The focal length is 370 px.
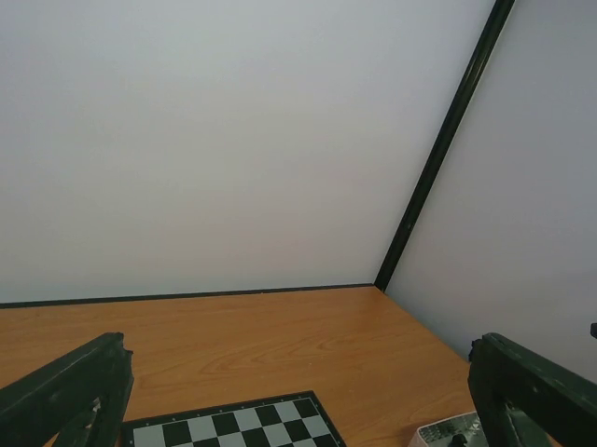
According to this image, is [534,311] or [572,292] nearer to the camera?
[572,292]

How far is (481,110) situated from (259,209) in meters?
0.617

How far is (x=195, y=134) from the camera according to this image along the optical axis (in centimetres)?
63.9

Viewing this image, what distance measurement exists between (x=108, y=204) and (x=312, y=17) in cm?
48.8

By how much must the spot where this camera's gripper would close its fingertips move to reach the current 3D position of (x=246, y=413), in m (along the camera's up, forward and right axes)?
(-0.227, 0.406, -0.069)

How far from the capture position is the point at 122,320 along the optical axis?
61.8cm

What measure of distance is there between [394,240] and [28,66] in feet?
3.013

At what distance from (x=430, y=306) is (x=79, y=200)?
86.7cm

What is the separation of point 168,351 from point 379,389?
0.375 metres

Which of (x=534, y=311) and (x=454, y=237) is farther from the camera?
(x=454, y=237)

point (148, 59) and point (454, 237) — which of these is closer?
point (148, 59)

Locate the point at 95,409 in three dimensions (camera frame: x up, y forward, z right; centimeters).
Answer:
(-4.2, 8.3, -4.6)

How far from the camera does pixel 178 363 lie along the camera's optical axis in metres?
0.569

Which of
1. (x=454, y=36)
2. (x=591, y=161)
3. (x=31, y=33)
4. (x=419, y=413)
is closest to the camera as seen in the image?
(x=31, y=33)

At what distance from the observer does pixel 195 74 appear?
23.42 inches

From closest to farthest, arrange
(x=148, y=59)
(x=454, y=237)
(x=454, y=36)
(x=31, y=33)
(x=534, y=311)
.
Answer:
(x=31, y=33) → (x=148, y=59) → (x=534, y=311) → (x=454, y=36) → (x=454, y=237)

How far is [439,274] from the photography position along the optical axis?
0.978m

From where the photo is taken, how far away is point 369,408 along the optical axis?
0.604m

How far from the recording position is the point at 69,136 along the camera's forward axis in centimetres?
54.4

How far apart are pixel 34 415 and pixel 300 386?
594mm

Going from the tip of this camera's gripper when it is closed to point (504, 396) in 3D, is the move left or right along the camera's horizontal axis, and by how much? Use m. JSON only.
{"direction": "right", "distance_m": 0.044}

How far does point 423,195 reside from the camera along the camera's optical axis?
1020 mm

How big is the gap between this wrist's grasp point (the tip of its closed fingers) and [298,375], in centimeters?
57.8

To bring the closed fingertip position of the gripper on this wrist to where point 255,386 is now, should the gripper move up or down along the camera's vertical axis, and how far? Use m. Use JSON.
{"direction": "down", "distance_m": 0.220}

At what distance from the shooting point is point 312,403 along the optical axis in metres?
0.556

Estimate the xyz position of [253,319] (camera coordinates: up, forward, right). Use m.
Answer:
(-0.193, 0.737, -0.085)

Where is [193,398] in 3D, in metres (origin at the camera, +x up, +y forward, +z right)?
(-0.249, 0.519, -0.146)
